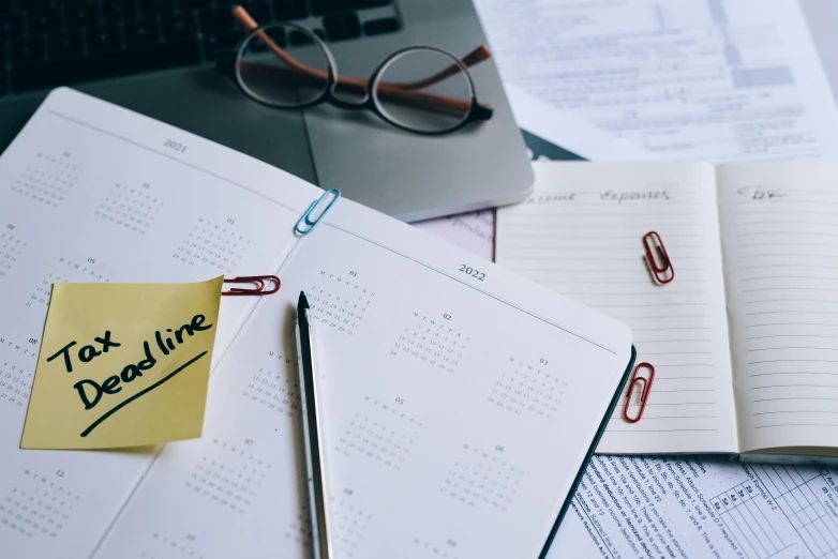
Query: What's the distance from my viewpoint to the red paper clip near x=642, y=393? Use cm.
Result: approx. 50.0 centimetres
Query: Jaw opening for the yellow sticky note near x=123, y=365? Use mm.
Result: approx. 76 millimetres
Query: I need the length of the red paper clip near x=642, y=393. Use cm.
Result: approx. 2.7 centimetres
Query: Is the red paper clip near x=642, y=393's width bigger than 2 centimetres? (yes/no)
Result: no
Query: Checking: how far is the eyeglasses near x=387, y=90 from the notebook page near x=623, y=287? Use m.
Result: approx. 0.145 metres
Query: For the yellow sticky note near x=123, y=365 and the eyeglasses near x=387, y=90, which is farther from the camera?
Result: the eyeglasses
